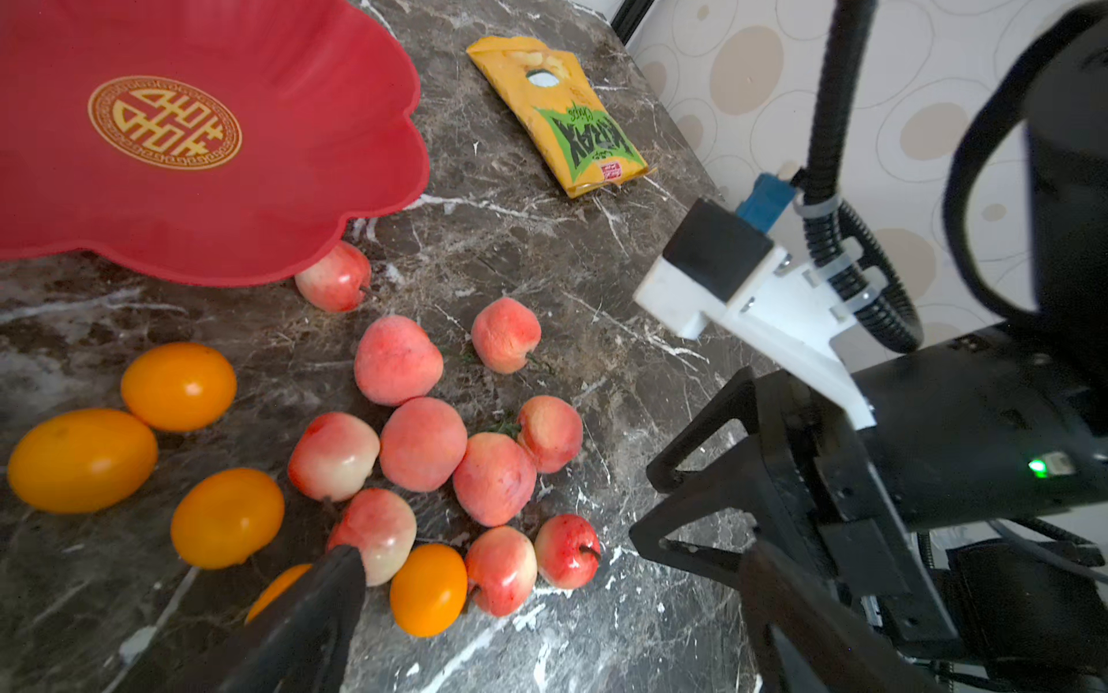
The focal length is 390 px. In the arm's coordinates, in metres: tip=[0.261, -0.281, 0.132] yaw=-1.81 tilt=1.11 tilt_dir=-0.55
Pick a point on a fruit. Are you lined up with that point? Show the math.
Fruit: at (423, 444)
Spot straight below the gripper: (432, 581)
Error right in the image ≈ -0.015 m
Error up in the image ≈ 0.050 m
Image right, in the arm's axes = (cos(yaw), sin(yaw)) = (cos(-1.81), sin(-1.81)) = (-0.237, -0.972)
Image up, in the arm's axes = (-sin(yaw), cos(yaw)) = (0.972, -0.237)
Move = error right * image right + error up * image up = -0.015 * (-0.237, -0.972) + 0.050 * (0.972, -0.237) = (0.052, 0.003) m
New position = tip + move = (0.261, -0.281) + (0.052, 0.003) = (0.313, -0.278) m
Distance to move = sqrt(0.052^2 + 0.003^2) = 0.052 m
Lined up (within 0.02 m)? 0.052 >= 0.02, so no
